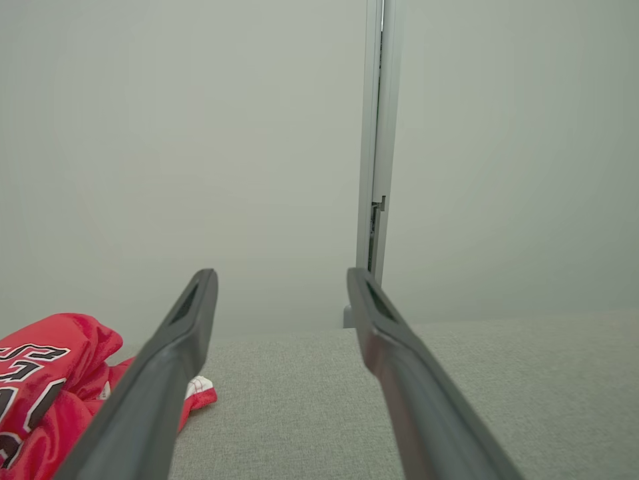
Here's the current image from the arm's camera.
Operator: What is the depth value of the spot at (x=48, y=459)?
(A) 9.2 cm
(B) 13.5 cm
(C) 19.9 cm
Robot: C
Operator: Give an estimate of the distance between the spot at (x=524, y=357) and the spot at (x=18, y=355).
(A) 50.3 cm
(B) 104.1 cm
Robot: A
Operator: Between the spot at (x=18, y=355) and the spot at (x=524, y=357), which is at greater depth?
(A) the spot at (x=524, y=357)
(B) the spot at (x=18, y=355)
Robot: A
